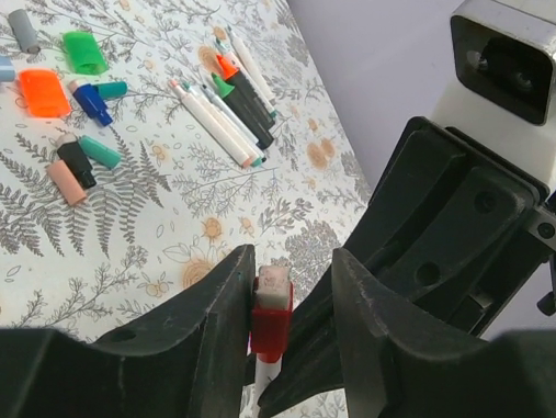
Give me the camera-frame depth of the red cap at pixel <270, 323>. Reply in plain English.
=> The estimated depth of the red cap at pixel <270, 323> from the camera is 13 cm.
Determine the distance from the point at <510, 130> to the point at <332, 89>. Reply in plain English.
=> As the crow flies, the point at <510, 130> to the point at <332, 89> is 59 cm.
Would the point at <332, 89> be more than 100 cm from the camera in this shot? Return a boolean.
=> False
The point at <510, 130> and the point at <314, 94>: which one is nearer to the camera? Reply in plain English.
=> Of the point at <510, 130> and the point at <314, 94>, the camera is closer to the point at <510, 130>.
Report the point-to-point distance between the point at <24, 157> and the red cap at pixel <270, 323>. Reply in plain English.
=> Measured in 3D, the distance from the point at <24, 157> to the red cap at pixel <270, 323> is 24 cm.
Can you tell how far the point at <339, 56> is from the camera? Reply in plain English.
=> Judging by eye, the point at <339, 56> is 72 cm from the camera.
